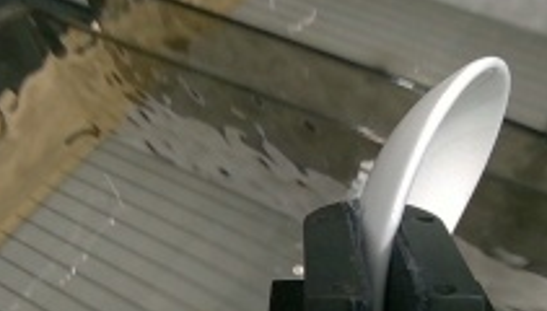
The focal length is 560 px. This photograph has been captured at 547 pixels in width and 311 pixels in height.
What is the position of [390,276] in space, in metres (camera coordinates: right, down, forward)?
(0.019, 0.020, 0.090)

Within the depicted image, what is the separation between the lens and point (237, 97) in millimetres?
217

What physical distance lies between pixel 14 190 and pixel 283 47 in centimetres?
15.0

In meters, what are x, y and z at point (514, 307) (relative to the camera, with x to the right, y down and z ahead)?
(0.098, 0.061, 0.216)

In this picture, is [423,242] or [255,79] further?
[255,79]

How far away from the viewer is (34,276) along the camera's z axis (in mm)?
255

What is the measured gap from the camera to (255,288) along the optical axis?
23.8cm

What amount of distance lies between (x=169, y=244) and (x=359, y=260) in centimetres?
18.2

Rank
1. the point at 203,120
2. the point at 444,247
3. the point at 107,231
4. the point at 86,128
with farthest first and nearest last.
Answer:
the point at 86,128 > the point at 107,231 > the point at 203,120 > the point at 444,247

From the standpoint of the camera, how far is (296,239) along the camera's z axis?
0.824 feet

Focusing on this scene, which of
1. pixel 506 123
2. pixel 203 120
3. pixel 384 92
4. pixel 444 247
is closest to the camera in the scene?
pixel 444 247

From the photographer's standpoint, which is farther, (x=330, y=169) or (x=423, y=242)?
(x=330, y=169)

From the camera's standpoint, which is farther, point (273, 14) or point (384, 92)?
point (273, 14)

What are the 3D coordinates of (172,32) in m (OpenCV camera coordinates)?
(-0.044, -0.054, 0.262)

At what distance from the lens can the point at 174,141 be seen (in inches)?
10.76

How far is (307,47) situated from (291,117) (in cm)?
2.9

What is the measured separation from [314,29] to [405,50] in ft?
0.190

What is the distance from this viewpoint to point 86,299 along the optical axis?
0.799 feet

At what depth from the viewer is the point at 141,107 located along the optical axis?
26.7 centimetres

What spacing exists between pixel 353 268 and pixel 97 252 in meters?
0.200

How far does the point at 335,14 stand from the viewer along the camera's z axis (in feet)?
1.168

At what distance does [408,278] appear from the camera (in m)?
0.080

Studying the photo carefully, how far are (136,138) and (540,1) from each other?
231 mm
